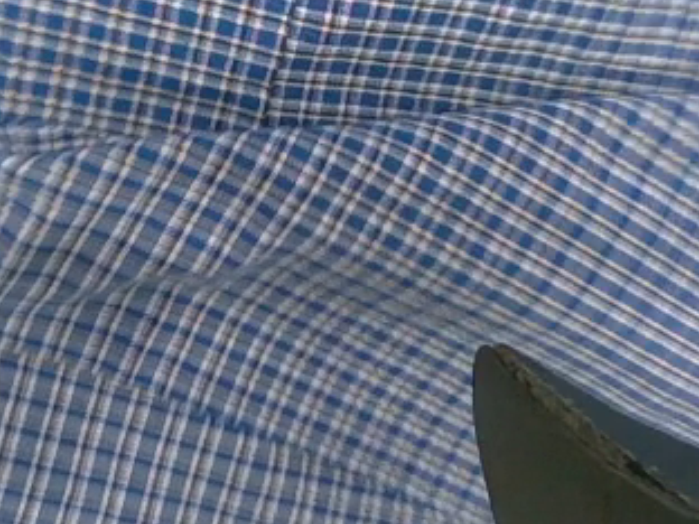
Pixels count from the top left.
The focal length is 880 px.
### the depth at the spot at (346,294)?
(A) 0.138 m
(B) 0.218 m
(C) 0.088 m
B

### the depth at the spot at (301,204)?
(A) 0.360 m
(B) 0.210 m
B

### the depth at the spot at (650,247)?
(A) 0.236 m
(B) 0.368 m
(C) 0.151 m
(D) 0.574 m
A

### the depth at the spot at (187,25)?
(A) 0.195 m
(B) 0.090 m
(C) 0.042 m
A

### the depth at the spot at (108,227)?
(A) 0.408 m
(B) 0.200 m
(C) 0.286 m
B

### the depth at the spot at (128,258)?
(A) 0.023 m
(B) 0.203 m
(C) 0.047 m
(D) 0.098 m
B

